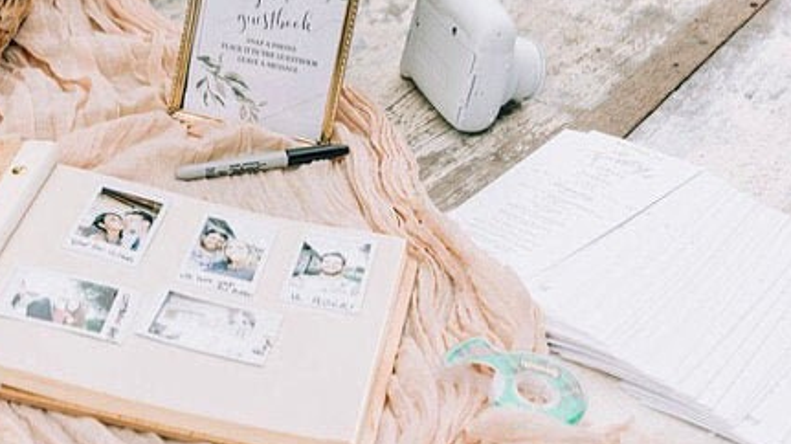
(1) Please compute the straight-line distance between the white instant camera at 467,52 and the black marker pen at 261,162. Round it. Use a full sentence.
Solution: The straight-line distance between the white instant camera at 467,52 and the black marker pen at 261,162 is 0.2 m.
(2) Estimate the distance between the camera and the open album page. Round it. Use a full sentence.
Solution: The range from the camera to the open album page is 1.3 m.
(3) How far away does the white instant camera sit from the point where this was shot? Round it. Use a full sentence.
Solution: In camera coordinates, the white instant camera has a depth of 1.5 m.
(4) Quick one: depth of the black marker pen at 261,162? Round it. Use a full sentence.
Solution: Seen from the camera, the black marker pen at 261,162 lies at a depth of 1.5 m.
